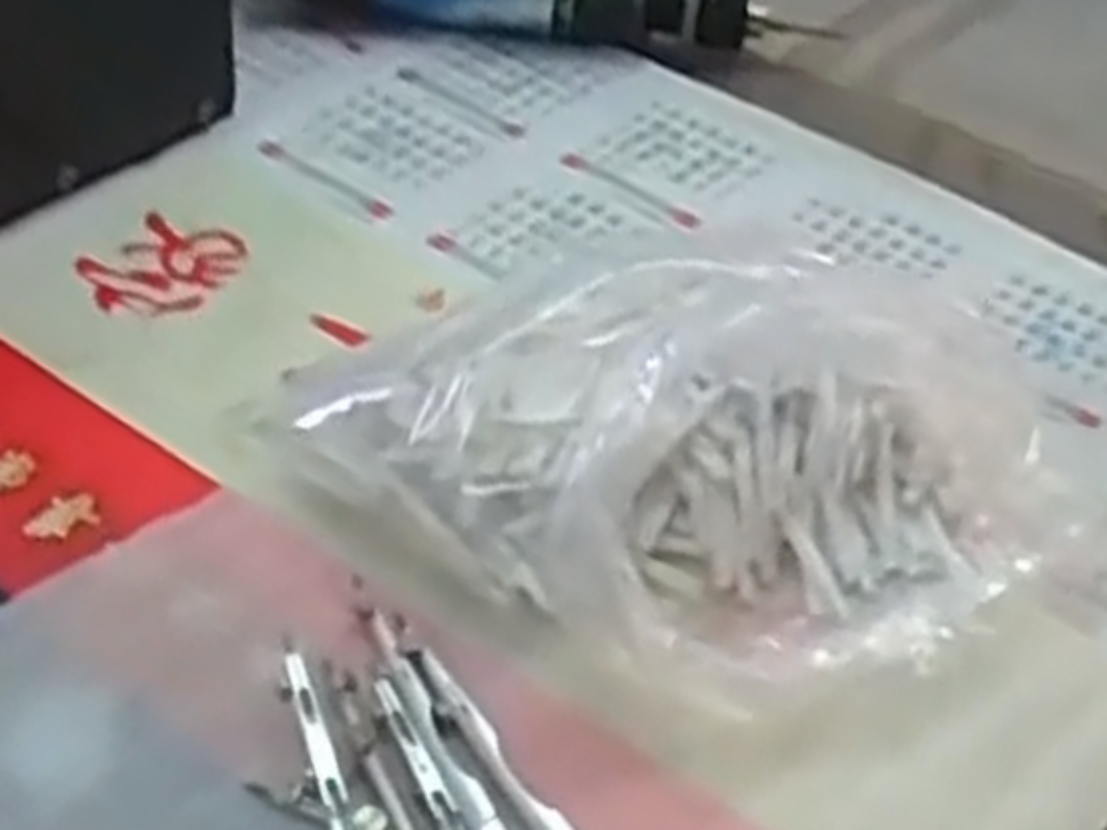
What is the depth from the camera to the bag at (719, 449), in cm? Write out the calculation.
Opposite edges: (392, 545), (1014, 368)
Real span across the view ≈ 19.0 cm
Apparent span = sqrt((1014 - 392)^2 + (545 - 368)^2) = 647 px
Focal length ≈ 1590 px
Depth = focal length * real span / apparent span = 1590 * 19.0 / 647 = 46.7 cm
